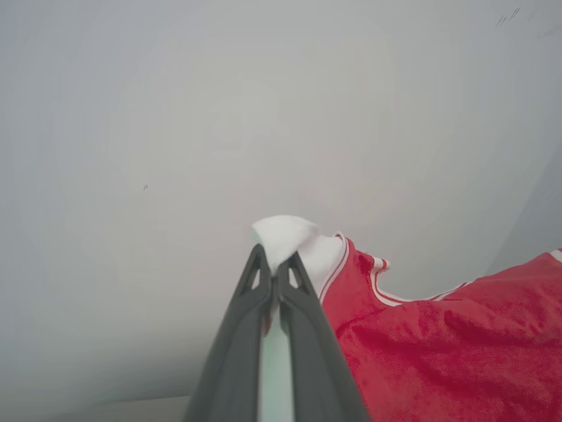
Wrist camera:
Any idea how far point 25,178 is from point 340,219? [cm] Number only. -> 46.6
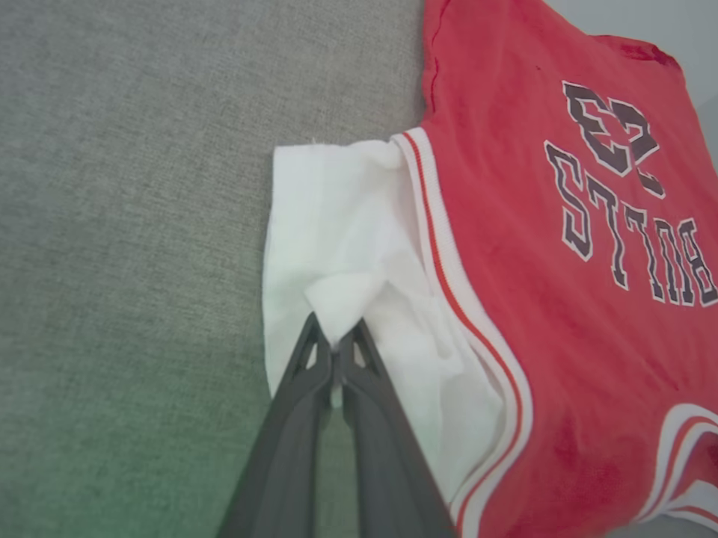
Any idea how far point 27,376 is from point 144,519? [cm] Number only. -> 4.7
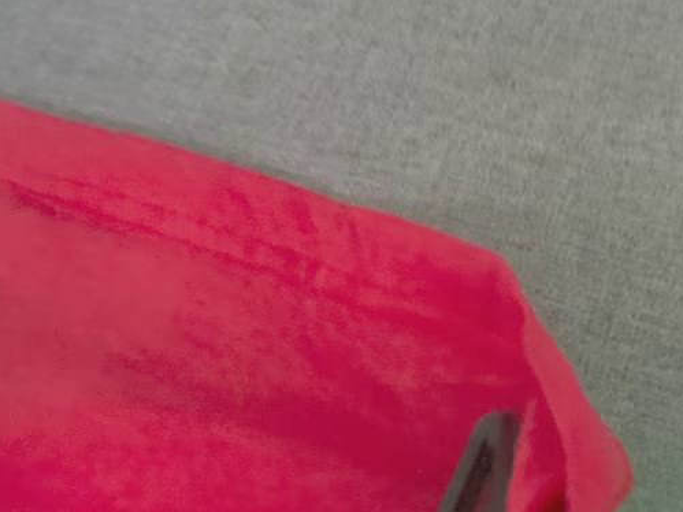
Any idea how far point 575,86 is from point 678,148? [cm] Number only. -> 2.8
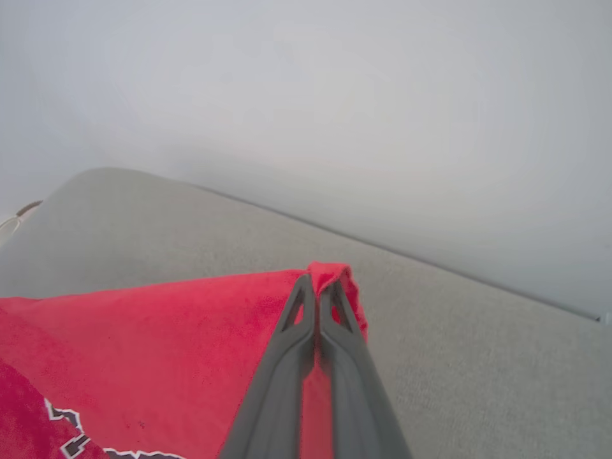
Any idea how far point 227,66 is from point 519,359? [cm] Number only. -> 47.0
